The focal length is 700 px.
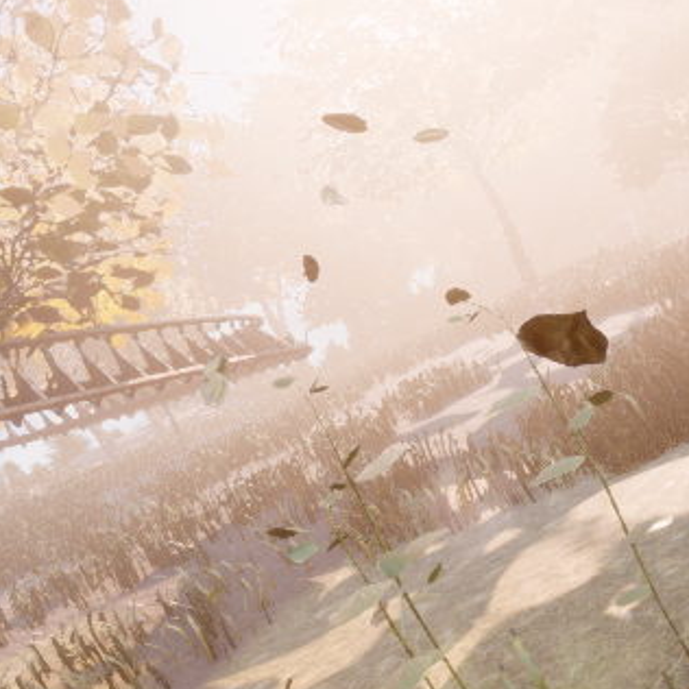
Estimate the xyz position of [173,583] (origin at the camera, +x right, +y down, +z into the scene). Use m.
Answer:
(-4.36, 6.38, 19.33)

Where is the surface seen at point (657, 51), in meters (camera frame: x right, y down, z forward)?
(19.59, -18.22, 41.35)

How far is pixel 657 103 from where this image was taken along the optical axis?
136 ft

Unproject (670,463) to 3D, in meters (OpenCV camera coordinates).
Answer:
(5.02, 1.82, 9.97)

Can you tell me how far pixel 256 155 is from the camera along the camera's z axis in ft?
249

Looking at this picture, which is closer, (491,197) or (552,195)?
(491,197)

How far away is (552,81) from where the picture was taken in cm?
4632

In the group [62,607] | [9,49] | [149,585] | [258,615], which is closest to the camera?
[9,49]

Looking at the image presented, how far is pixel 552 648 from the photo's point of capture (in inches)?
246

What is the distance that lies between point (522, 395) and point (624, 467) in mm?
6952

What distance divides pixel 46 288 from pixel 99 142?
4.26m

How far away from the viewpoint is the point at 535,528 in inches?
425

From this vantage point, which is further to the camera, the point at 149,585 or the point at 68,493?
the point at 68,493

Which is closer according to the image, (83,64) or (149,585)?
(83,64)

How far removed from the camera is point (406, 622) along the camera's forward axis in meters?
9.85

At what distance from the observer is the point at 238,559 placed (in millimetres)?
18541

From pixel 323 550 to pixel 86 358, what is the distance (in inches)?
310

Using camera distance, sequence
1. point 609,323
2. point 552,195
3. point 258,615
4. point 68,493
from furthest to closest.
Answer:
point 552,195
point 68,493
point 609,323
point 258,615

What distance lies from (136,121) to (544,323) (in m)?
12.8

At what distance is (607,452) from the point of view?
12403 mm

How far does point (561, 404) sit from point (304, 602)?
318 inches

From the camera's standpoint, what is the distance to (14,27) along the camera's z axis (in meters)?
13.2

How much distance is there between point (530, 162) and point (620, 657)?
236 feet
